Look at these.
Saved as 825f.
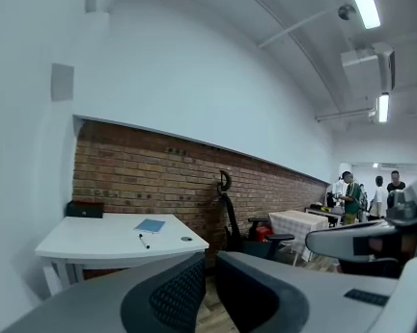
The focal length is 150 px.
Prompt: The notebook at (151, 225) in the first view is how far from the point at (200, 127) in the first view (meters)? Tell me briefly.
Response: Around 0.863 m, point to point.

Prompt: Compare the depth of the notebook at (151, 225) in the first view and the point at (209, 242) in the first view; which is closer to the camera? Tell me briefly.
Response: Closer: the notebook at (151, 225) in the first view

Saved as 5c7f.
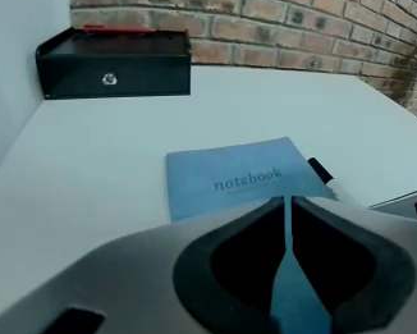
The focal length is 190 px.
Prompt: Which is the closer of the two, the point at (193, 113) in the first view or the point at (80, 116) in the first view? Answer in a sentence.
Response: The point at (80, 116) in the first view is nearer the lens.

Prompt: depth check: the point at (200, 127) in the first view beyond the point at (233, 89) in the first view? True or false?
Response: false

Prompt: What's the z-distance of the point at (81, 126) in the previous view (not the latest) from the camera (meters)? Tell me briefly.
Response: Roughly 0.865 m from the viewpoint.

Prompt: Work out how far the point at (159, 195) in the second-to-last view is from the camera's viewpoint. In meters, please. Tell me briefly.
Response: 1.166 m or so.

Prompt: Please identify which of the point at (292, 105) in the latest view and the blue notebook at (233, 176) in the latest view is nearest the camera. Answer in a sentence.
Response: It's the blue notebook at (233, 176) in the latest view.

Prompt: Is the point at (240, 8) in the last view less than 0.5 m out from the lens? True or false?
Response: true

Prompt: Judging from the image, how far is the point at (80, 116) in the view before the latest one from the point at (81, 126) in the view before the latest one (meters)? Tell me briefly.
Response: Best guess: 0.135 m.

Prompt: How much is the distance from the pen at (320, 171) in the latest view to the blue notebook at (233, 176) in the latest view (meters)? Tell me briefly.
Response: ~0.101 m

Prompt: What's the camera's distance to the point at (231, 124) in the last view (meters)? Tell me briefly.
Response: Looks like 0.272 m.

